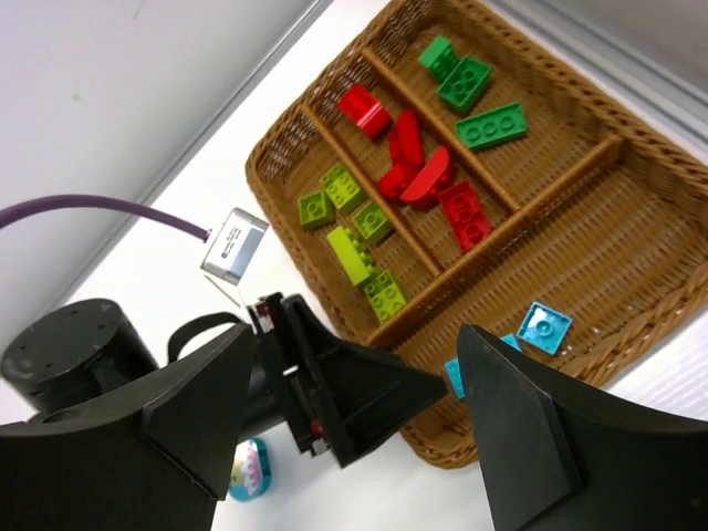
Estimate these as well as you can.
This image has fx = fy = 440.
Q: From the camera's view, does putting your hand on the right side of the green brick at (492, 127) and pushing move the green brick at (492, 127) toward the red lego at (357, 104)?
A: Yes.
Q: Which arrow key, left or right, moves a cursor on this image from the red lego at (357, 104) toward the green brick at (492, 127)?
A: Right.
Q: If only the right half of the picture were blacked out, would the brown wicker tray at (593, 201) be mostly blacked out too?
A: Yes.
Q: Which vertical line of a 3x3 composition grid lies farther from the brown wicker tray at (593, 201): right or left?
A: Left.
